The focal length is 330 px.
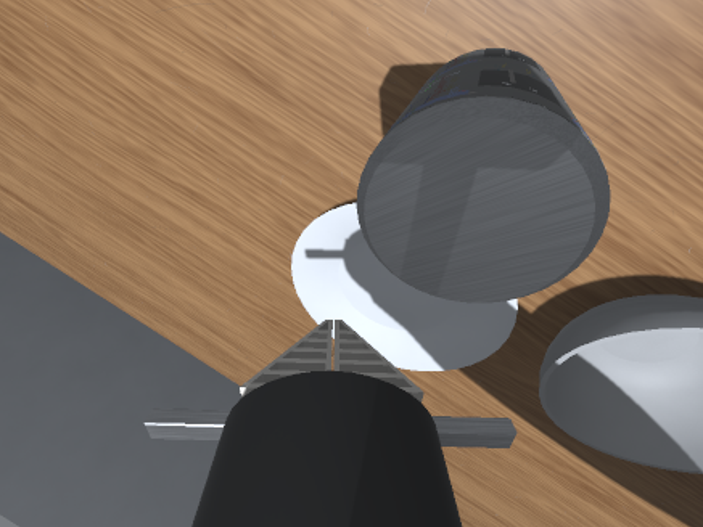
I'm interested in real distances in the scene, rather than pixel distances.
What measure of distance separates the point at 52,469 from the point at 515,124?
0.62 metres

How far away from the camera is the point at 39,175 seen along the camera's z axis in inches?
14.06

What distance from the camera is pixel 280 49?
0.19 meters

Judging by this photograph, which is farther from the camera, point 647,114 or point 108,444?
point 108,444

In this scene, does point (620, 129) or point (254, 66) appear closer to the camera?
point (620, 129)

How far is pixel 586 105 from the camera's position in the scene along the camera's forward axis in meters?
0.17

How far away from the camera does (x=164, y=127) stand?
0.26 meters

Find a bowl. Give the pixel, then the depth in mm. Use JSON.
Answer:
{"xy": [655, 383], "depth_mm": 245}

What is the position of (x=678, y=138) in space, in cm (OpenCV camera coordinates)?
(15.6, -6.0, 16.2)

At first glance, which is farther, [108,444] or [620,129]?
[108,444]

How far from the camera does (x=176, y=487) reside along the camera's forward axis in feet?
1.52

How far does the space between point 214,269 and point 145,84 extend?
18.6 cm

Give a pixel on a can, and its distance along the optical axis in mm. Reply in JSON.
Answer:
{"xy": [485, 183], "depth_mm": 94}

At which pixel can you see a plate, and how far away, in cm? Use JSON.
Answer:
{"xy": [390, 304], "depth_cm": 29.2}

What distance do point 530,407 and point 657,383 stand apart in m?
0.10

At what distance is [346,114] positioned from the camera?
204mm

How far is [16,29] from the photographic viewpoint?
0.796 feet

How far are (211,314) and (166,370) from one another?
0.679 feet

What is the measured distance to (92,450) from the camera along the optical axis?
442 mm

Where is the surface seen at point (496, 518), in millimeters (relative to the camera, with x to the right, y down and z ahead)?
(204, 361, 498)
